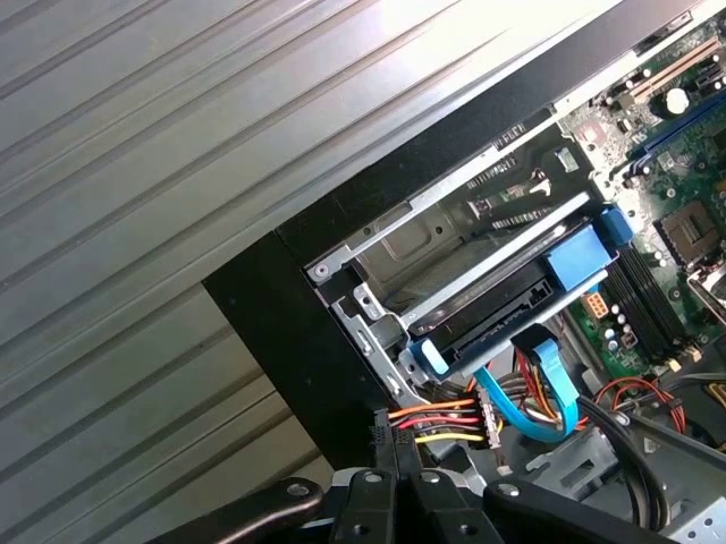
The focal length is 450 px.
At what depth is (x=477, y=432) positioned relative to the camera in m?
0.19

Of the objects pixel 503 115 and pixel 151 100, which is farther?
pixel 151 100

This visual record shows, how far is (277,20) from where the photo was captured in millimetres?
348

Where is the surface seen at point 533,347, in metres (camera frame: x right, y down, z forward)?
(0.065, 0.026, 0.170)

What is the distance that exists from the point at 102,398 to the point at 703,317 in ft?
1.59

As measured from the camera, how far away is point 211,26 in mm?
342

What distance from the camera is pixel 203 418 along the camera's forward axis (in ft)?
1.15

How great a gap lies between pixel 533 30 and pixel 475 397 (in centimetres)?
32.4

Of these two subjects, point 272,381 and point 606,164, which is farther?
point 606,164

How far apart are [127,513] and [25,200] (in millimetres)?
253

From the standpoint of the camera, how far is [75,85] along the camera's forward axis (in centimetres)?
33.4

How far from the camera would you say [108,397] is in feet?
1.12

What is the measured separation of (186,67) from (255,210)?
121mm

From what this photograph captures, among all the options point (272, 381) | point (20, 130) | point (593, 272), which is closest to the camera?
point (272, 381)

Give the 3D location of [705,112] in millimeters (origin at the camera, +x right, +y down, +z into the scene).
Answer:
(275, -133, 357)

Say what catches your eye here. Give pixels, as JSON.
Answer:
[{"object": "flat blue data cable", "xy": [559, 381]}]

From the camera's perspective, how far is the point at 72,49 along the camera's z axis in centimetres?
33.2

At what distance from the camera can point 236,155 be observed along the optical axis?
0.35 metres
